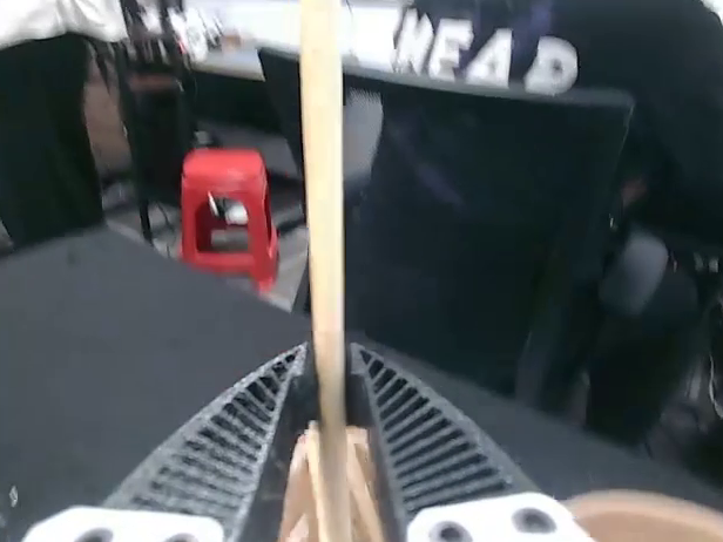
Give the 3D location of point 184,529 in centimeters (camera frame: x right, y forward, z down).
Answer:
(-2.4, 7.3, 3.5)

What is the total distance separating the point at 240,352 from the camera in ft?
1.371

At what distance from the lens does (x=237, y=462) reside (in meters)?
0.090

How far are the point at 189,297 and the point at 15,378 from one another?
0.466 feet

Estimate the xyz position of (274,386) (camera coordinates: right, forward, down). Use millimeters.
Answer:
(-18, 111, 24)

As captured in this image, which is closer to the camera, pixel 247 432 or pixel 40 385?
pixel 247 432

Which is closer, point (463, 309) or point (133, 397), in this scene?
point (133, 397)

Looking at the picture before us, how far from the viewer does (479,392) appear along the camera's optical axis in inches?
15.43

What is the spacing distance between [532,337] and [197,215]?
1075 mm

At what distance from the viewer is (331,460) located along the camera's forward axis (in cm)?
13.6

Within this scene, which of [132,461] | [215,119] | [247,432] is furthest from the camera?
[215,119]

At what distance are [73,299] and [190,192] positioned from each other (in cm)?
101.0

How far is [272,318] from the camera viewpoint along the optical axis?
1.490 ft

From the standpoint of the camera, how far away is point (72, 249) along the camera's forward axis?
0.533 m

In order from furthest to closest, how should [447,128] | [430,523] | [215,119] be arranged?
[215,119] → [447,128] → [430,523]

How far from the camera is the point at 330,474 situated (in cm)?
13.7

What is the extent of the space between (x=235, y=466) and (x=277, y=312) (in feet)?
1.228

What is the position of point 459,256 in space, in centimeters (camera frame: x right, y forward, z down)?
(11.8, 63.9, -1.8)

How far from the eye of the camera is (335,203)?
12.2 cm

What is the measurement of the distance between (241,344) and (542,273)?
14.03 inches

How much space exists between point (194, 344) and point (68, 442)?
0.364 ft

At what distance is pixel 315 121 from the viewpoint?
0.384 ft

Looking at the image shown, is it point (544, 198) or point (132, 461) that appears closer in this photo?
point (132, 461)
